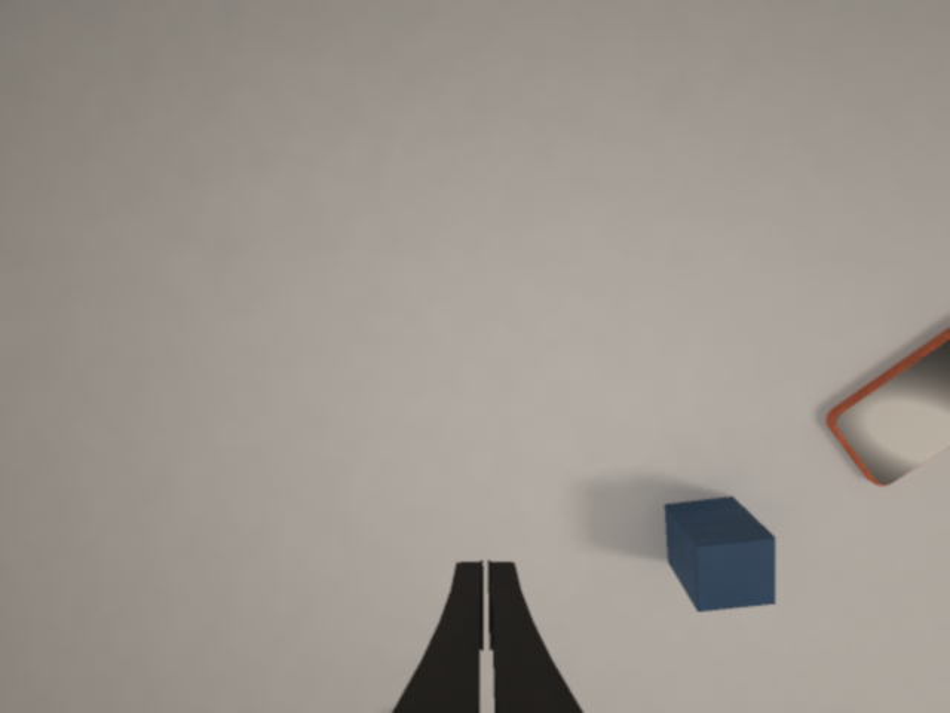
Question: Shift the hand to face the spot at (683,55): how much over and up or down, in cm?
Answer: To line the gripper up with the spot at (683,55), it should move 11.7 centimetres right and 19.3 centimetres up.

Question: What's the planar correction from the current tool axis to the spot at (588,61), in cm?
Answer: To point right at the spot at (588,61), I need to shift 6.2 centimetres right and 19.0 centimetres up.

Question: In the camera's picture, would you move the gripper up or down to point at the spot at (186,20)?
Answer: In my own camera frame, to point at the spot at (186,20) I have to go up.

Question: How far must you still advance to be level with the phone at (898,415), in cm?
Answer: Looking down the gripper's axis, the fingertips are behind the phone at (898,415) by 18.0 centimetres.

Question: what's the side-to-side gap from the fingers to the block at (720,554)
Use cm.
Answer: The horizontal offset in the image from the tool tip to the block at (720,554) is 14.9 centimetres right.

